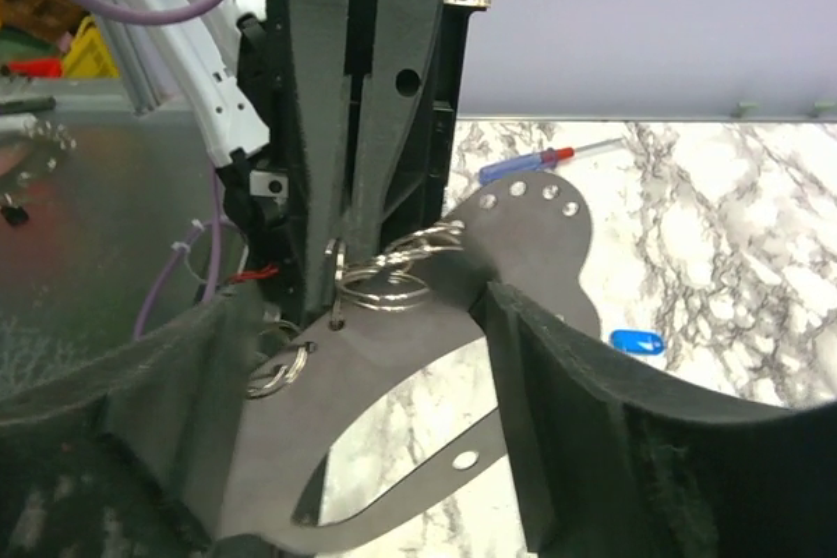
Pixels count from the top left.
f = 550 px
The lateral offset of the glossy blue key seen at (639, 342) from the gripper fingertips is 1.9 in to the right.
